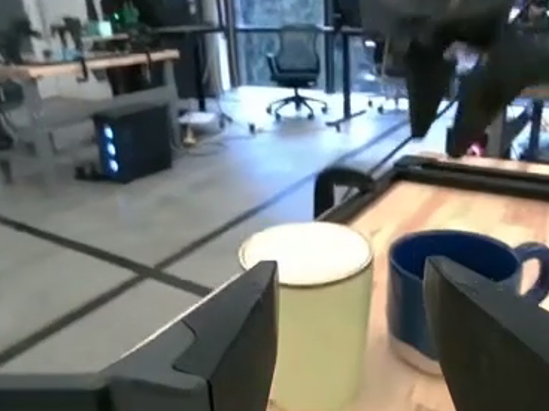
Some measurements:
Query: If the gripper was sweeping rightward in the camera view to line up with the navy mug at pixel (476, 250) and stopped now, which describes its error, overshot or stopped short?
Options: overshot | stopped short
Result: stopped short
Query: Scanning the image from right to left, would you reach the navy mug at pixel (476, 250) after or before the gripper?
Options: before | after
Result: before
